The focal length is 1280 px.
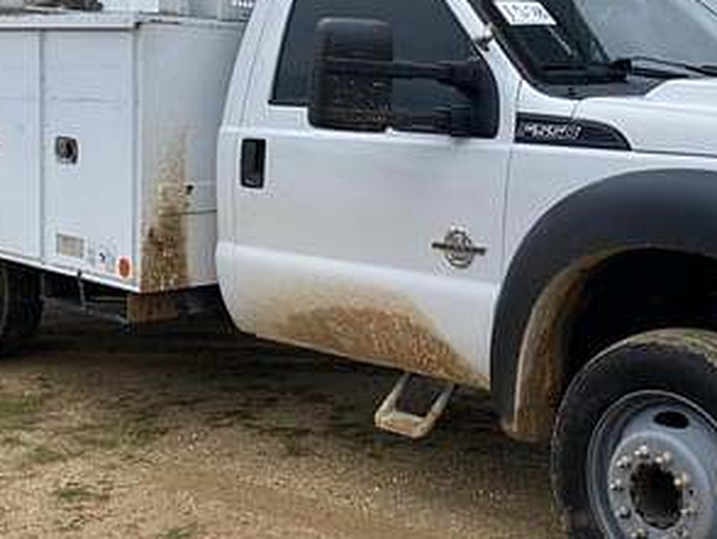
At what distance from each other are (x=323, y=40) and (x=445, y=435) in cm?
239

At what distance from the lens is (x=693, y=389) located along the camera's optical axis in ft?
11.5

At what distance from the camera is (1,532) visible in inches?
180

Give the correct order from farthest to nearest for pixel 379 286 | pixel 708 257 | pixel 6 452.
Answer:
pixel 6 452, pixel 379 286, pixel 708 257

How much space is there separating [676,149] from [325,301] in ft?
5.21

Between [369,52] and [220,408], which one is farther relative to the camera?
[220,408]

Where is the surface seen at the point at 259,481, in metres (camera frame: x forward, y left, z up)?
(5.10, 0.38, -0.82)

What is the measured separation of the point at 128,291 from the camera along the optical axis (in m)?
5.39

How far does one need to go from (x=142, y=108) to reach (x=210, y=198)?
0.46m

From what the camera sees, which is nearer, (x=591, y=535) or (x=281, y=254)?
(x=591, y=535)

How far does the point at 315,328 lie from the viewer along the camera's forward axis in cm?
482

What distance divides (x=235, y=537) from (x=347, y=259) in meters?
1.02

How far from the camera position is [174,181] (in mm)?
5192

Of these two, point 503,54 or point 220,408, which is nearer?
point 503,54

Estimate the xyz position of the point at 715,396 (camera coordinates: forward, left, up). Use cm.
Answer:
(346, -98, -35)

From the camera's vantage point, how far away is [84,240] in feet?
18.1

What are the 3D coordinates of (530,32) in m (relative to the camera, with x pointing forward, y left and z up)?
(4.20, -0.57, 0.79)

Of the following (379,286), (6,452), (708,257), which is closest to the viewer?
(708,257)

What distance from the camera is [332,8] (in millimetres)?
4771

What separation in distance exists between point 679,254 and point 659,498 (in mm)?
732

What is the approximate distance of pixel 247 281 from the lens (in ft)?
16.5

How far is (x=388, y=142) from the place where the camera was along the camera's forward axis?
173 inches

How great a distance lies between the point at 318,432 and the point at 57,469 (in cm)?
110
